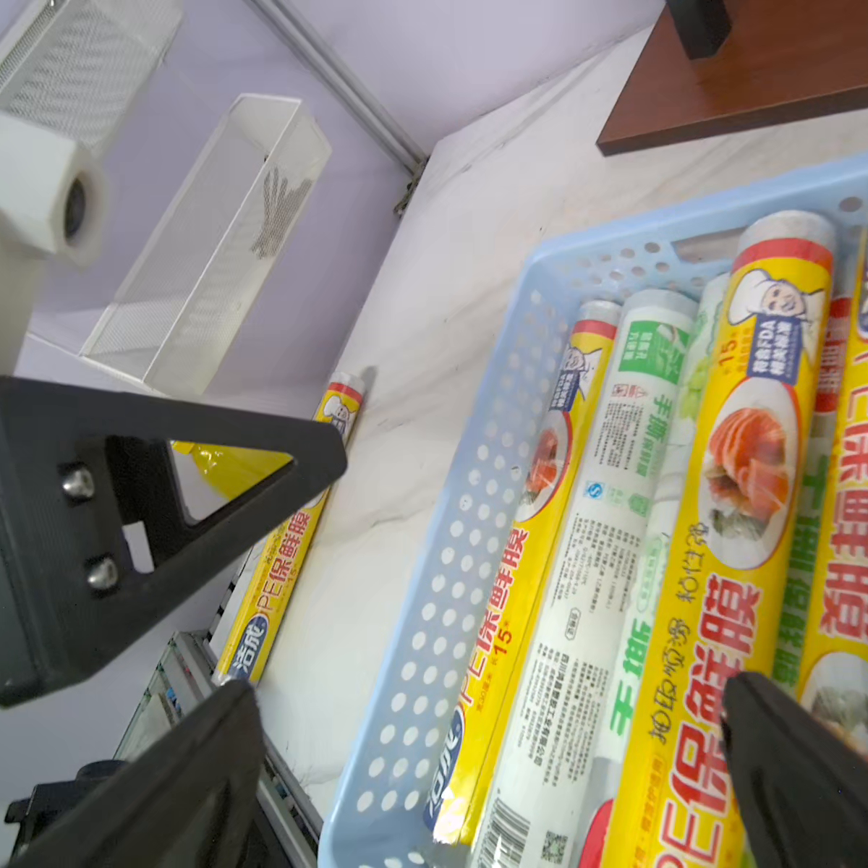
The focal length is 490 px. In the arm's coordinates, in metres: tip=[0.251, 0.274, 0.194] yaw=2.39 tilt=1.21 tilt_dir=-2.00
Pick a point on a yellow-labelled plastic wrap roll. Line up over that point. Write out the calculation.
Yellow-labelled plastic wrap roll: pixel (676, 821)
Going straight down, the gripper lands at: (683, 744)
Offset right in the picture ≈ -0.007 m
Offset up in the picture ≈ -0.017 m
Picture right, in the arm's axes = (cos(yaw), sin(yaw)) = (cos(2.39), sin(2.39)) = (-0.731, 0.683)
Picture up, in the arm's axes = (-sin(yaw), cos(yaw)) = (-0.683, -0.731)
Move = offset right × picture right + offset up × picture up = -0.007 × (-0.731, 0.683) + (-0.017) × (-0.683, -0.731) = (0.017, 0.008) m
Target = tip + move = (0.251, 0.274) + (0.017, 0.008) = (0.268, 0.282) m
Distance to move = √(0.017² + 0.008²) = 0.019 m
Lined up before moving (within 0.02 m)? 0.019 < 0.02, so yes
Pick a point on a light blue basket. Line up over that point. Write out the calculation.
Light blue basket: pixel (637, 251)
Going straight down, the gripper lands at: (683, 744)
Offset right in the picture ≈ 0.024 m, after correcting for the viewing angle (in raw pixels, the point is left of the landing spot)
Offset up in the picture ≈ 0.225 m
Picture right, in the arm's axes = (cos(yaw), sin(yaw)) = (cos(2.39), sin(2.39)) = (-0.731, 0.683)
Picture up, in the arm's axes = (-sin(yaw), cos(yaw)) = (-0.683, -0.731)
Move = offset right × picture right + offset up × picture up = 0.024 × (-0.731, 0.683) + 0.225 × (-0.683, -0.731) = (-0.171, -0.148) m
Target = tip + move = (0.251, 0.274) + (-0.171, -0.148) = (0.080, 0.126) m
Distance to move = √((-0.171)² + (-0.148)²) = 0.226 m
Lined up before moving (within 0.02 m)? 0.226 ≥ 0.02, so no
